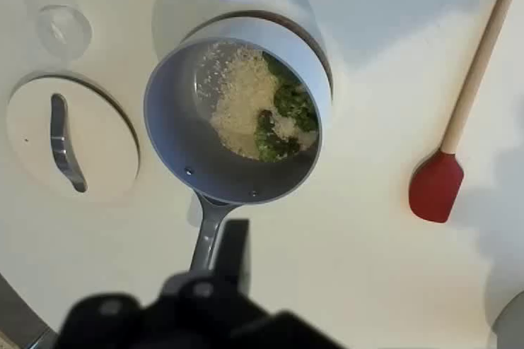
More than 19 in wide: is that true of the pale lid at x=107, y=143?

Nope.

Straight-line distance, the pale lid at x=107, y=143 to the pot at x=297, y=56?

13.3 in.

